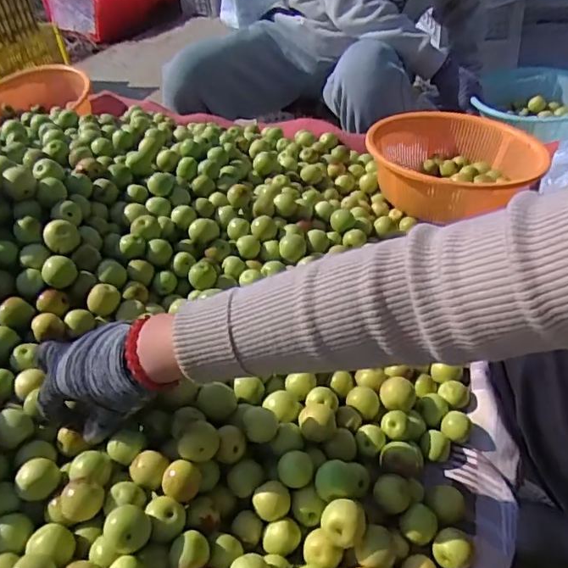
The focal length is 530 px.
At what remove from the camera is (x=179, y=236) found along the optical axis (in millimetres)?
730

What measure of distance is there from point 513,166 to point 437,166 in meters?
0.128

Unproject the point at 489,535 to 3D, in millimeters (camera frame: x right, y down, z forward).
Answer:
(186, 227, 476)

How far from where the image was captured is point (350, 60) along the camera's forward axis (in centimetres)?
110.7

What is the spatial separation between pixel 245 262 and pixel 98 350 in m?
0.303

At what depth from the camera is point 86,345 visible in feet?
1.435

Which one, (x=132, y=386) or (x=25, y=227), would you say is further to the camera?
(x=25, y=227)

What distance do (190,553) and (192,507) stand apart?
0.167 feet

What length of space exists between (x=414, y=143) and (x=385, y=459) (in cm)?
64.4

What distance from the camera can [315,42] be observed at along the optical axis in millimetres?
1396

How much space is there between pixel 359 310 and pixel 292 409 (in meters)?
0.225

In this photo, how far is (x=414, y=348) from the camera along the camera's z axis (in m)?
0.331

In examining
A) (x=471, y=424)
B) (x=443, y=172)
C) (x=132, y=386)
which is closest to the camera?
(x=132, y=386)

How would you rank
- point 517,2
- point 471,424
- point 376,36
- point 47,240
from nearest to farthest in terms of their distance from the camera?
point 471,424 < point 47,240 < point 376,36 < point 517,2

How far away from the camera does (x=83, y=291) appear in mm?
612

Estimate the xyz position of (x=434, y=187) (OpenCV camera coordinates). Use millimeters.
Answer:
(217, -139, 769)

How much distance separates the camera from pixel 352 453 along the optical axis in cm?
49.5

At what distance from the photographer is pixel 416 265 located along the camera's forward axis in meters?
0.309

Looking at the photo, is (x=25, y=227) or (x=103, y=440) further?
(x=25, y=227)

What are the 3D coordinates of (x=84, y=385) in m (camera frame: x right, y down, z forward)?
(-0.157, 0.080, 0.420)

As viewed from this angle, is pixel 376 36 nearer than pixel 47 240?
No

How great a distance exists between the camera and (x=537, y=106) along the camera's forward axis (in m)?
1.208

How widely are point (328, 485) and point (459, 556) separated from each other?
121 mm
